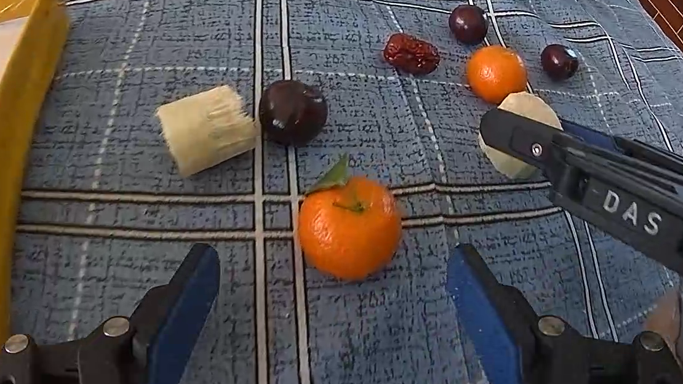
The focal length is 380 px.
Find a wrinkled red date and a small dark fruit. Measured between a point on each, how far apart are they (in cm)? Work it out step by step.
Wrinkled red date: at (405, 51), depth ≈ 19.4 cm
Small dark fruit: at (293, 112), depth ≈ 15.4 cm
Offset across the image ≈ 6.6 cm
Depth offset = 19.4 - 15.4 = 4.0 cm
Distance = √(offset across the image² + depth offset²) = √(6.6² + 4.0²) = 7.7 cm
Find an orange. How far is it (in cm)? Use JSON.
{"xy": [495, 71], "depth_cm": 19.3}
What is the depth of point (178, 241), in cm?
13.2
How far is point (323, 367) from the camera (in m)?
0.116
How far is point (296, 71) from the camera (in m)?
0.190
